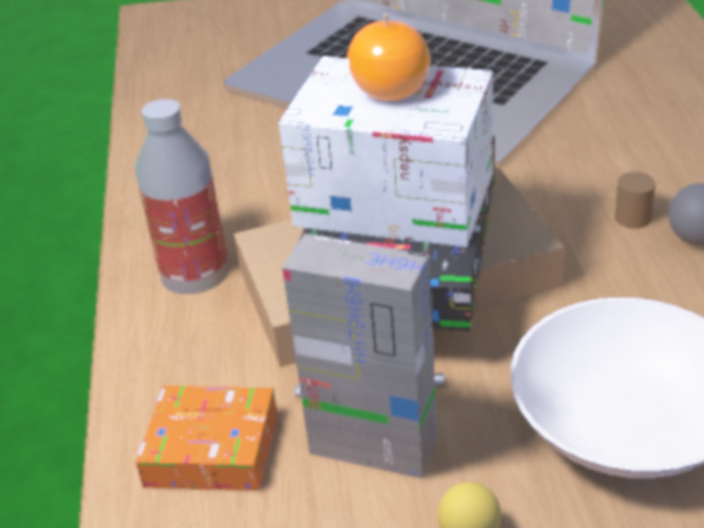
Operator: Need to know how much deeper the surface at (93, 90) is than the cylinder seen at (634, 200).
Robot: Roughly 170.8 cm.
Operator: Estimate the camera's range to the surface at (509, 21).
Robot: 127.1 cm or so.
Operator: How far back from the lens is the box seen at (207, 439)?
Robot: About 79.9 cm from the camera.
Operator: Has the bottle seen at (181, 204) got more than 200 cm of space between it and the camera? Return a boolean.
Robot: False
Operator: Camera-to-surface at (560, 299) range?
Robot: The camera is 93.1 cm from the surface at (560, 299).
